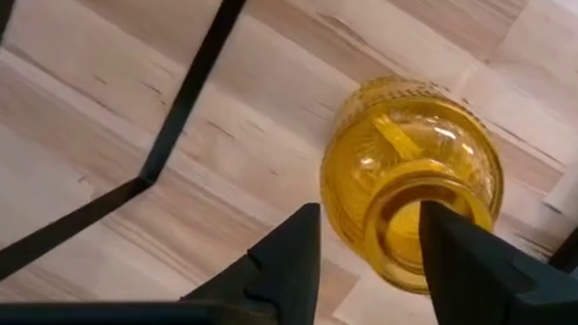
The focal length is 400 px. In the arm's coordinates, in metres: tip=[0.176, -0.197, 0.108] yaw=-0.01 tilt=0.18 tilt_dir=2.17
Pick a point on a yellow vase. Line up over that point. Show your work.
Yellow vase: at (412, 154)
Spot straight below the gripper: (373, 216)
Offset right in the image ≈ 0.012 m
Offset up in the image ≈ 0.014 m
Image right, in the arm's axes = (cos(yaw), sin(yaw)) = (cos(-0.01), sin(-0.01)) = (1.000, -0.010)
Image up, in the arm's axes = (-sin(yaw), cos(yaw)) = (0.010, 1.000)
Move = offset right × image right + offset up × image up = 0.012 × (1.000, -0.010) + 0.014 × (0.010, 1.000) = (0.012, 0.014) m
Goal = tip + move = (0.176, -0.197) + (0.012, 0.014) = (0.188, -0.183) m
Distance to move = √(0.012² + 0.014²) = 0.018 m
Lined up before moving (within 0.02 m)? 0.018 < 0.02, so yes
